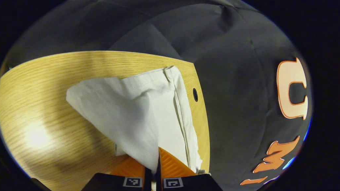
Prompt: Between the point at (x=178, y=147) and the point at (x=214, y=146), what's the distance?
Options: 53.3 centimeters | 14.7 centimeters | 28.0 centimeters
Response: 53.3 centimeters

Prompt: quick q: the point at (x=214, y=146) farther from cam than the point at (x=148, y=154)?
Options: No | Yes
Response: Yes

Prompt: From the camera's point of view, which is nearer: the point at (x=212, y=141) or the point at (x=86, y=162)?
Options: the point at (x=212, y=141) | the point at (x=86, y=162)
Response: the point at (x=86, y=162)

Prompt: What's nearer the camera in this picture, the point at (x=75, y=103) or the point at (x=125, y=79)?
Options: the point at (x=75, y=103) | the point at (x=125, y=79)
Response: the point at (x=75, y=103)

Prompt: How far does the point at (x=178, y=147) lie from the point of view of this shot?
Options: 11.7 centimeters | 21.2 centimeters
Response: 21.2 centimeters

